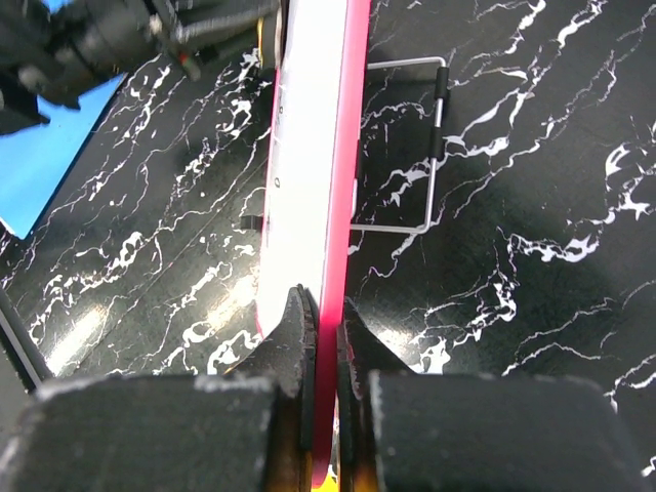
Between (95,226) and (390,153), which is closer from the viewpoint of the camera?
(390,153)

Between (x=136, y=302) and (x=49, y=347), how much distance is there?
0.468 feet

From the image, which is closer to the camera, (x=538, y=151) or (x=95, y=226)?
(x=538, y=151)

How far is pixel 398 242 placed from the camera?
14.12 inches

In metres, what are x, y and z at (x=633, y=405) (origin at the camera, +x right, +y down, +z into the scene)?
(0.224, 0.115, 0.294)

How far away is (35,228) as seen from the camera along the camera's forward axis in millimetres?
504

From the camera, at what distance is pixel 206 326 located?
1.357 ft

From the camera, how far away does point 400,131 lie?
366 mm

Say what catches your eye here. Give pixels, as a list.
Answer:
- wire stand [437, 133]

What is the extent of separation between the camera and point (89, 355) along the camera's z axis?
0.460 m

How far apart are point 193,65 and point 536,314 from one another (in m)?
0.345

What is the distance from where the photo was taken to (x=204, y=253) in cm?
42.1

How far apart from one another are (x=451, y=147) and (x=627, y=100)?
5.36 inches

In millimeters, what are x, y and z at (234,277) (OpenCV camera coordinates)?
(-99, 27, 408)

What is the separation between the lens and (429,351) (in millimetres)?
342

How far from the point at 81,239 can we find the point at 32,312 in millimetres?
117

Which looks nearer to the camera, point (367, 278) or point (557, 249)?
point (557, 249)

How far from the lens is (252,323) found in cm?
39.7
